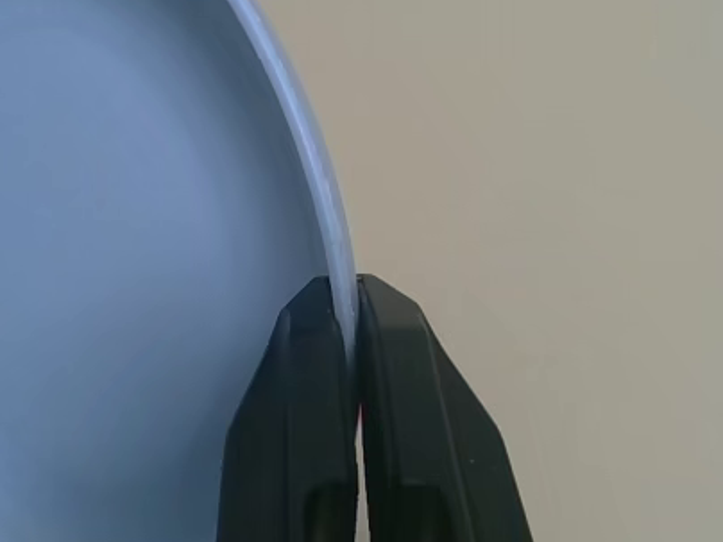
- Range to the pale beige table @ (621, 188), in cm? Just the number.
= 24.3
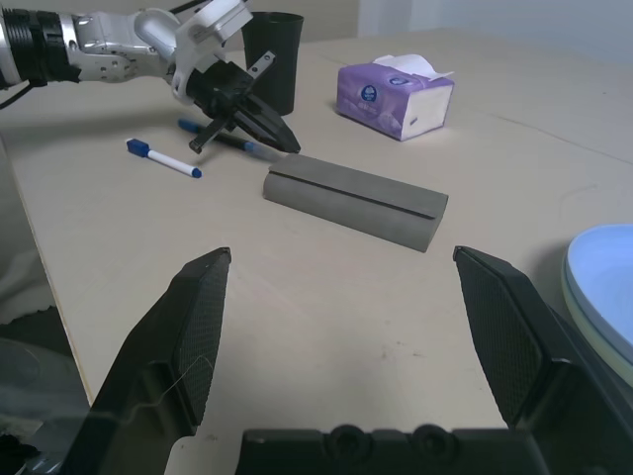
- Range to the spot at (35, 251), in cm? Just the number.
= 113.9
